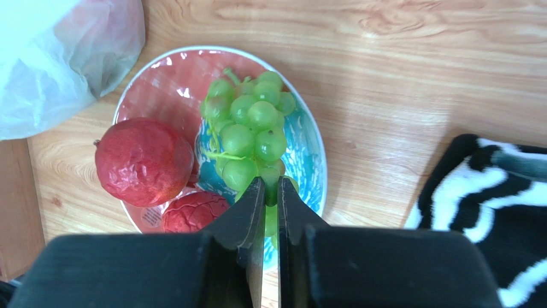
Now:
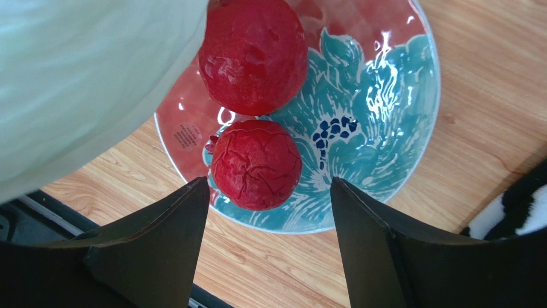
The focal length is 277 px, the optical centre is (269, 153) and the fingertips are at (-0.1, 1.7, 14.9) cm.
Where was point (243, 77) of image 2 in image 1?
[139, 178]
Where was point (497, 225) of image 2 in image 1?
[418, 227]
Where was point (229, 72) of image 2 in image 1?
[129, 177]
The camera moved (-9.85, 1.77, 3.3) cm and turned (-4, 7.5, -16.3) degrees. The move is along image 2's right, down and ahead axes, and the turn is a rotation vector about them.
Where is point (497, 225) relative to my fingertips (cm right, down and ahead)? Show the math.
Match in image 1: (418, 227)
Lens distortion: small
Corrected for the turn = (418, 227) rotated by (4, -7.5, 16.3) degrees = (351, 234)
Shift in x = 351 - 497 = -146 px
Pixels from centre = 351 - 269 = 82 px
Depth = (focal length * move right - pixels from centre * move ahead) / shift = (277 * (-9.85) - 82 * 3.3) / (-146) = (-2728.45 - 270.6) / (-146) = -2999.05 / (-146) = 20.5 cm
Right of the camera ≈ 17.1 cm
Down from the camera ≈ 5.4 cm
From the fingertips = (right, down, depth) - fingertips = (17.1, 5.4, 20.5) - (-0.1, 1.7, 14.9) = (17.2, 3.7, 5.6) cm
Would the fingertips close on that exact spot? no
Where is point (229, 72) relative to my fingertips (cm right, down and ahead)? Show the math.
Match in image 1: (129, 177)
Lens distortion: small
Corrected for the turn = (129, 177) rotated by (4, -7.5, 16.3) degrees = (82, 110)
Shift in x = 82 - 229 = -147 px
Pixels from centre = 82 - 269 = -187 px
Depth = (focal length * move right - pixels from centre * move ahead) / shift = (277 * (-9.85) - (-187) * 3.3) / (-147) = (-2728.45 - (-617.1)) / (-147) = -2111.35 / (-147) = 14.4 cm
Right of the camera = (x - centre x) * depth / focal length = (229 - 269) * 14.4 / 277 = -2.1 cm
Down from the camera = (y - centre y) * depth / focal length = (72 - 153) * 14.4 / 277 = -4.2 cm
From the fingertips = (right, down, depth) - fingertips = (-2.1, -4.2, 14.4) - (-0.1, 1.7, 14.9) = (-2.0, -5.9, -0.5) cm
Would the fingertips close on that exact spot? no
